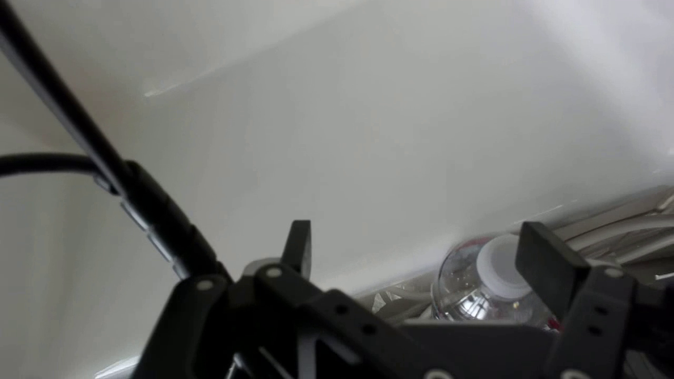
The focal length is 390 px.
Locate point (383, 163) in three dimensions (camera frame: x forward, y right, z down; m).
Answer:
(0.273, 0.031, -0.019)

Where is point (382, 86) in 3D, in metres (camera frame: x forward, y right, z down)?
(0.297, 0.033, -0.080)

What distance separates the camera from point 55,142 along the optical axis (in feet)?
1.27

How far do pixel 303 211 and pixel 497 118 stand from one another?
149 mm

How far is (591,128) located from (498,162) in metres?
0.06

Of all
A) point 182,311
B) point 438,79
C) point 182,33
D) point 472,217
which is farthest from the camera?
point 182,33

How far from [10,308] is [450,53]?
0.40 m

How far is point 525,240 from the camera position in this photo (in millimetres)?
155

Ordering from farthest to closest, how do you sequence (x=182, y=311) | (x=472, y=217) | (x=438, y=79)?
(x=438, y=79)
(x=472, y=217)
(x=182, y=311)

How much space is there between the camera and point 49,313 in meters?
0.32

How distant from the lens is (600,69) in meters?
0.25

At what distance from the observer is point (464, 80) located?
279 millimetres

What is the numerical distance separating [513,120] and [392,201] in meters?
0.10

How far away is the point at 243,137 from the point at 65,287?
19.5 cm

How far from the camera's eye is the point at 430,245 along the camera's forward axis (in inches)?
9.64

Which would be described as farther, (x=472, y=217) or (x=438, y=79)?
(x=438, y=79)

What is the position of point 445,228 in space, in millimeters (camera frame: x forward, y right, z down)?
(244, 66, 24)

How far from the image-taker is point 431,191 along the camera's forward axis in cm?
25.5

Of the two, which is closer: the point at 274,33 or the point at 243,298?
the point at 243,298

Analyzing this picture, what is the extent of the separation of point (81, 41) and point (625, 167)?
1.335 ft

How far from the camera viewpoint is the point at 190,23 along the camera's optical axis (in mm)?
325

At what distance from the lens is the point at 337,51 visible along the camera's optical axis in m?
0.32

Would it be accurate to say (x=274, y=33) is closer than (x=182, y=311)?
No
